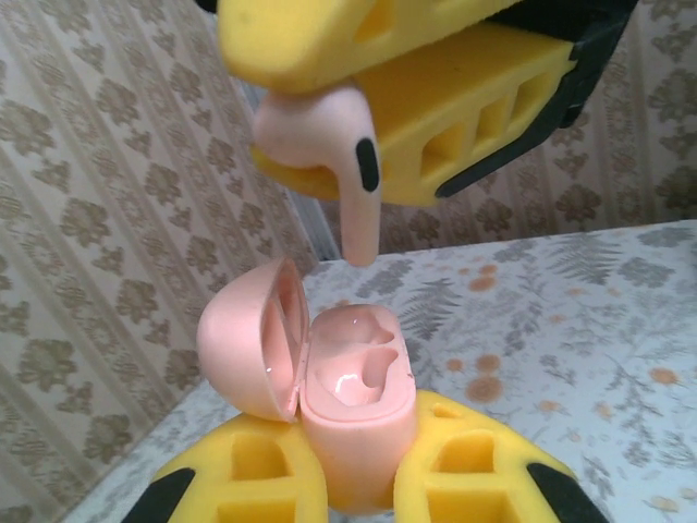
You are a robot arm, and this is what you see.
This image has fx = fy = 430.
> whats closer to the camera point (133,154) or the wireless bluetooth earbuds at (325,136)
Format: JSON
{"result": "wireless bluetooth earbuds at (325,136)"}
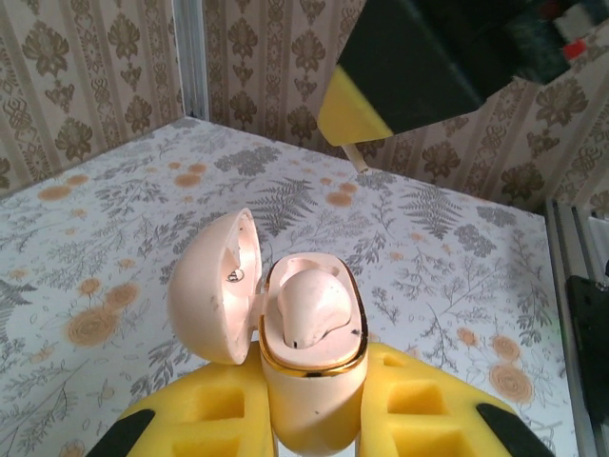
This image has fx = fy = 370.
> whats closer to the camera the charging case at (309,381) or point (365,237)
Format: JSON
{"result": "charging case at (309,381)"}
